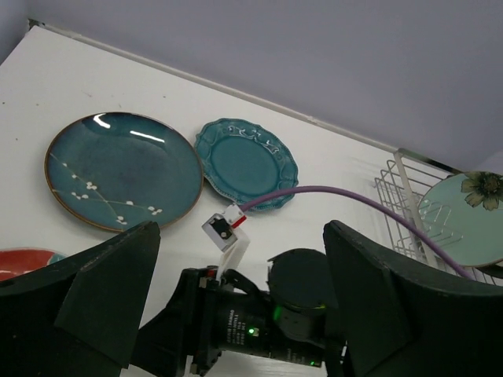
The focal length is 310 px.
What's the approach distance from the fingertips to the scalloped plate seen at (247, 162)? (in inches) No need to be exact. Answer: 13
